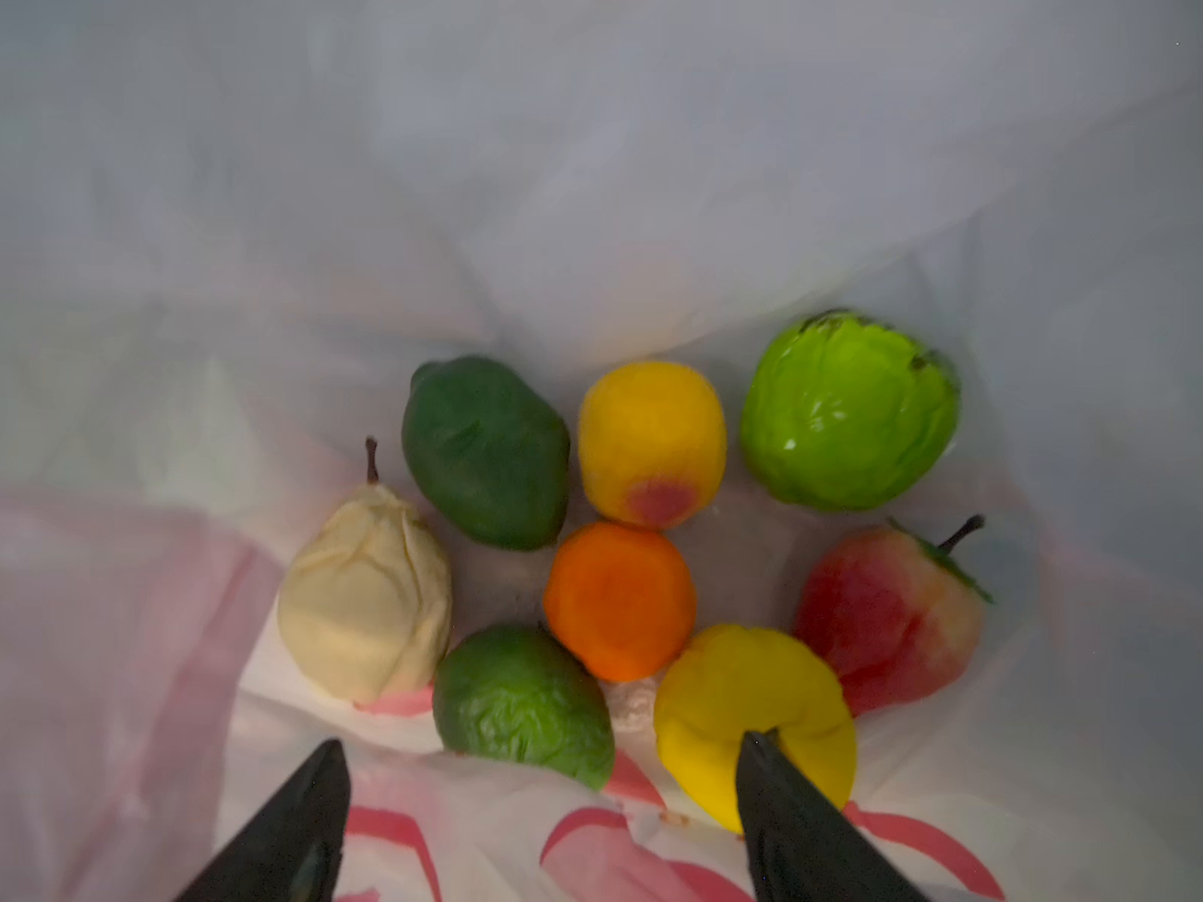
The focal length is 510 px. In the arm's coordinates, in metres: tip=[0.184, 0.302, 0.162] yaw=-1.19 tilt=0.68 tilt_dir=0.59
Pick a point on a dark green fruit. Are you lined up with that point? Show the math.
Dark green fruit: at (483, 452)
Going straight down, the gripper lands at: (577, 662)
Error right in the picture: about -0.034 m
Error up in the picture: about 0.077 m
Picture right, in the arm's axes = (cos(yaw), sin(yaw)) = (cos(-1.19), sin(-1.19)) = (0.372, -0.928)
Picture up, in the arm's axes = (-sin(yaw), cos(yaw)) = (0.928, 0.372)
Move = error right * picture right + error up * picture up = -0.034 * (0.372, -0.928) + 0.077 * (0.928, 0.372) = (0.059, 0.060) m
New position = tip + move = (0.184, 0.302) + (0.059, 0.060) = (0.243, 0.362) m
Distance to move = sqrt(0.059^2 + 0.060^2) = 0.084 m
Lined up (within 0.02 m)? 0.084 >= 0.02, so no
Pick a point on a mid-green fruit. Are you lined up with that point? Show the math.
Mid-green fruit: at (521, 704)
Going straight down, the gripper lands at: (577, 662)
Error right in the picture: about -0.020 m
Error up in the picture: about -0.012 m
Picture right, in the arm's axes = (cos(yaw), sin(yaw)) = (cos(-1.19), sin(-1.19)) = (0.372, -0.928)
Picture up, in the arm's axes = (-sin(yaw), cos(yaw)) = (0.928, 0.372)
Move = error right * picture right + error up * picture up = -0.020 * (0.372, -0.928) + (-0.012) * (0.928, 0.372) = (-0.019, 0.014) m
New position = tip + move = (0.184, 0.302) + (-0.019, 0.014) = (0.165, 0.316) m
Distance to move = sqrt((-0.019)^2 + 0.014^2) = 0.024 m
Lined up (within 0.02 m)? 0.024 >= 0.02, so no
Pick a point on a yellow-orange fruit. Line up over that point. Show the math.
Yellow-orange fruit: at (653, 441)
Going straight down, the gripper lands at: (577, 662)
Error right in the picture: about 0.033 m
Error up in the picture: about 0.079 m
Picture right, in the arm's axes = (cos(yaw), sin(yaw)) = (cos(-1.19), sin(-1.19)) = (0.372, -0.928)
Picture up, in the arm's axes = (-sin(yaw), cos(yaw)) = (0.928, 0.372)
Move = error right * picture right + error up * picture up = 0.033 * (0.372, -0.928) + 0.079 * (0.928, 0.372) = (0.086, -0.001) m
New position = tip + move = (0.184, 0.302) + (0.086, -0.001) = (0.270, 0.301) m
Distance to move = sqrt(0.086^2 + (-0.001)^2) = 0.086 m
Already lined up (within 0.02 m)? 0.086 >= 0.02, so no
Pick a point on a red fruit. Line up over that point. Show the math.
Red fruit: at (889, 610)
Going straight down, the gripper lands at: (577, 662)
Error right in the picture: about 0.118 m
Error up in the picture: about 0.020 m
Picture right, in the arm's axes = (cos(yaw), sin(yaw)) = (cos(-1.19), sin(-1.19)) = (0.372, -0.928)
Picture up, in the arm's axes = (-sin(yaw), cos(yaw)) = (0.928, 0.372)
Move = error right * picture right + error up * picture up = 0.118 * (0.372, -0.928) + 0.020 * (0.928, 0.372) = (0.062, -0.102) m
New position = tip + move = (0.184, 0.302) + (0.062, -0.102) = (0.246, 0.200) m
Distance to move = sqrt(0.062^2 + (-0.102)^2) = 0.119 m
Already lined up (within 0.02 m)? 0.119 >= 0.02, so no
